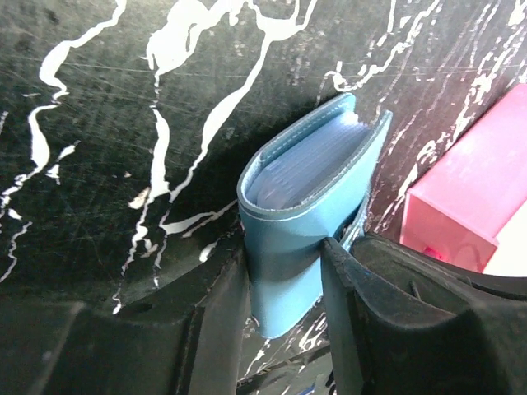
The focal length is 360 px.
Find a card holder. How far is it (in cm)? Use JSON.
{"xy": [302, 189], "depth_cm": 12.0}
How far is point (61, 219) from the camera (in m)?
0.096
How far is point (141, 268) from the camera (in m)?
0.127
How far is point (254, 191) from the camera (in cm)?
12.2
